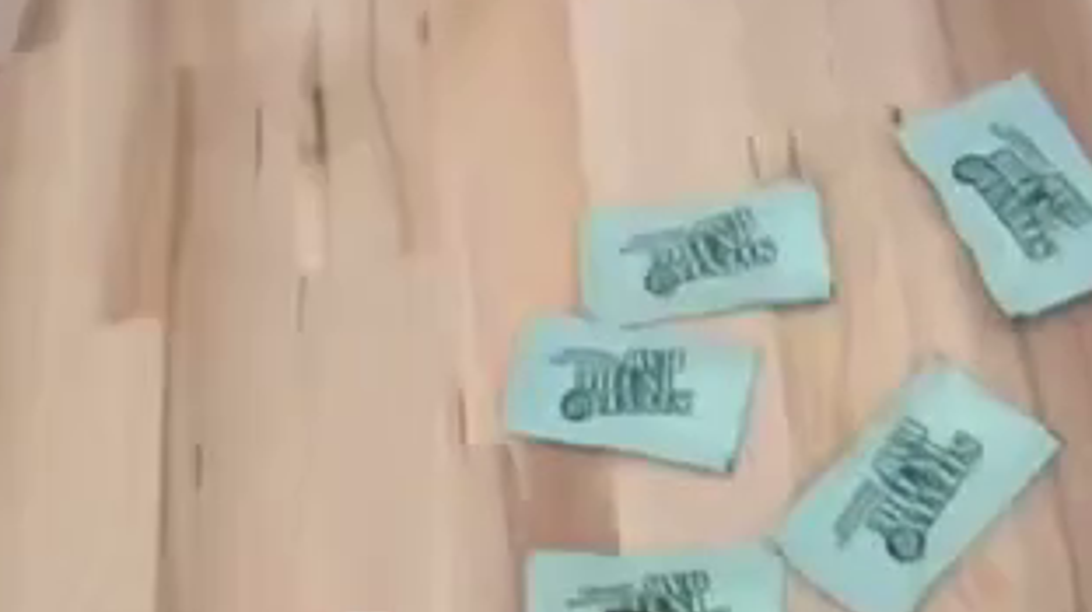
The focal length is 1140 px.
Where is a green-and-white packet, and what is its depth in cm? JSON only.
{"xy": [1044, 225], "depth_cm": 27.1}
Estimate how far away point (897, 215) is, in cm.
28.5
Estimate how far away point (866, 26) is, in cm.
30.3
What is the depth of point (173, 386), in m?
0.338
